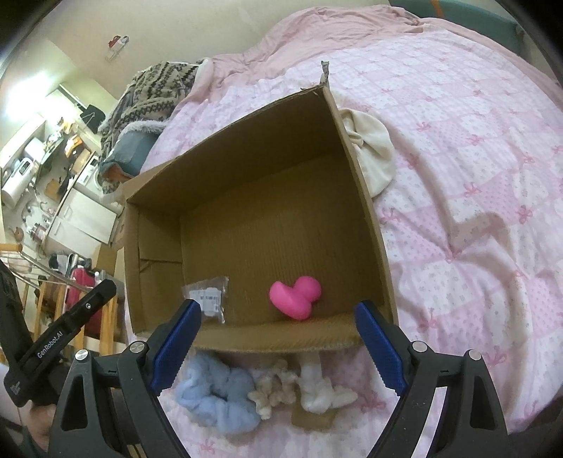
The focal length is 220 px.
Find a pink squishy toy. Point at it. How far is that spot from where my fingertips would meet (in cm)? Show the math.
Where the fingertips would meet: pixel (281, 304), depth ~ 12.9 cm
Pink squishy toy: pixel (294, 301), depth ~ 19.2 cm
Ahead = object depth - fingertip depth = 19.2 - 12.9 = 6.3 cm
Right of the fingertips ~ 1.2 cm
Down from the fingertips ~ 1.5 cm
Distance = sqrt(ahead**2 + right**2 + down**2) = sqrt(6.3**2 + 1.2**2 + 1.5**2) = 6.6 cm
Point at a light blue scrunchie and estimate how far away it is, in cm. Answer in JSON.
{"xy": [214, 391], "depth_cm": 18.4}
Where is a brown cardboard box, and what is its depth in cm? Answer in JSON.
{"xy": [268, 201], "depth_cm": 26.1}
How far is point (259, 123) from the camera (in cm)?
16.8
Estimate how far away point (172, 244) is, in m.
0.308
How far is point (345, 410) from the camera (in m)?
0.150
